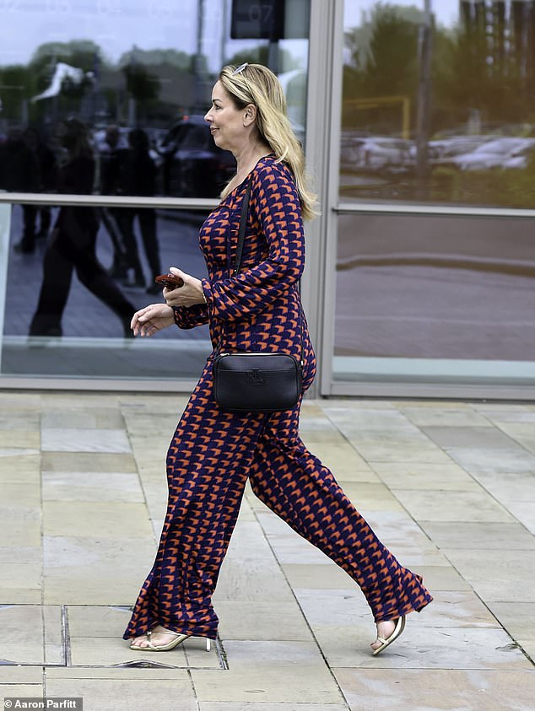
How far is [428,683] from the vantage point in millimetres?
3916

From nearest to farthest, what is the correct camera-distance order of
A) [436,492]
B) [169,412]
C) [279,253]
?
[279,253] → [436,492] → [169,412]

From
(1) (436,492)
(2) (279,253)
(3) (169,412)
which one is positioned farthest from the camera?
(3) (169,412)

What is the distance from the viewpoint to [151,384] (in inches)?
352

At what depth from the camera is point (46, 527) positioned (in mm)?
5488

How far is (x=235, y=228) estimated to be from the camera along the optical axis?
3.93 meters

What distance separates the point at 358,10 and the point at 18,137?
2.52m

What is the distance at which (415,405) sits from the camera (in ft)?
29.2

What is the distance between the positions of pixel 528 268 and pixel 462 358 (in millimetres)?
829

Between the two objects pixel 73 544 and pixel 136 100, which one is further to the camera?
pixel 136 100

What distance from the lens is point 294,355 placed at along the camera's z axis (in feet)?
13.0

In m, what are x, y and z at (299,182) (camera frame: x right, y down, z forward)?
(0.10, -0.55, 3.99)

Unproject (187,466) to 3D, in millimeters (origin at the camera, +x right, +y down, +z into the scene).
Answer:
(-253, 353, 3982)

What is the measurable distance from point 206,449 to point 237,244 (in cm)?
66

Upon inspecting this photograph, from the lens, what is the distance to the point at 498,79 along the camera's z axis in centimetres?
900

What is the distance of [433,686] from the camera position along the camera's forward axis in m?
3.89

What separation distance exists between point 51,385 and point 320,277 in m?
2.04

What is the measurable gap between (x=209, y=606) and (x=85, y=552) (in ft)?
4.06

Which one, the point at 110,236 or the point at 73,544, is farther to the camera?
the point at 110,236

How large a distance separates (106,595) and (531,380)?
5420 mm

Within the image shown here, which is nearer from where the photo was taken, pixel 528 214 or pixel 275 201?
pixel 275 201

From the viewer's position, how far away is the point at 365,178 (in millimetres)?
8938

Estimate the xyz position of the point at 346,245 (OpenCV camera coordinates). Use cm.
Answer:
(56, -79, 898)
